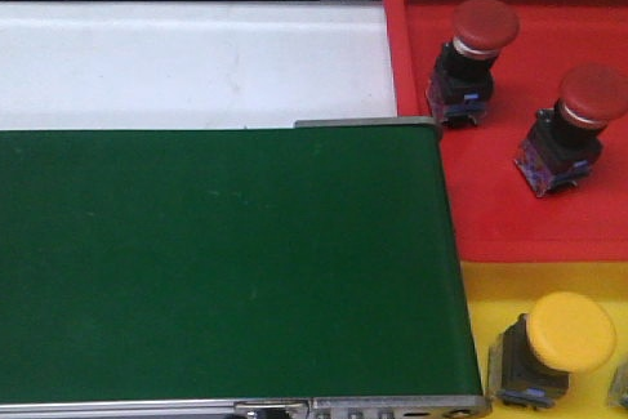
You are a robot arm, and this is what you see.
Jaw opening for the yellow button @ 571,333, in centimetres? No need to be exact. I'd say 4cm.
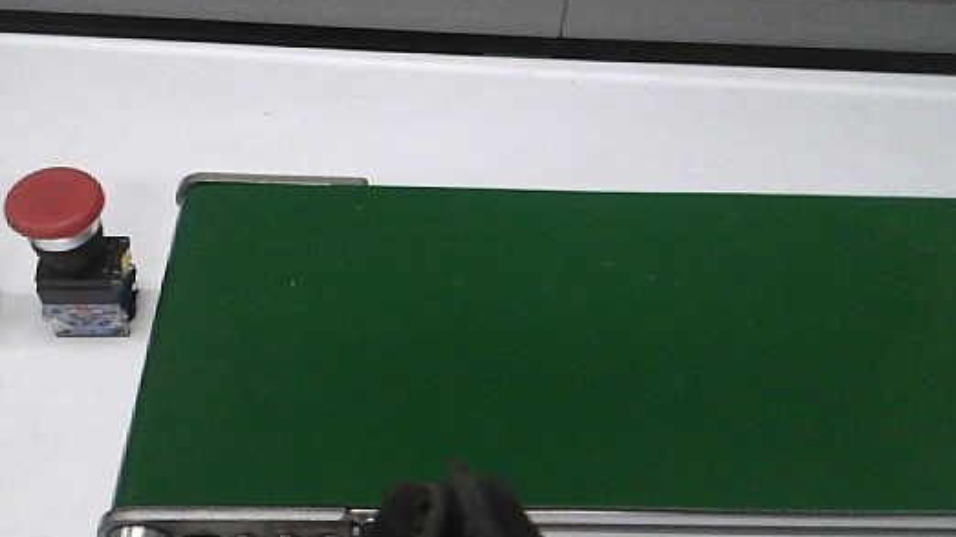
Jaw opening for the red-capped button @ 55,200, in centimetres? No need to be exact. I'd say 4cm.
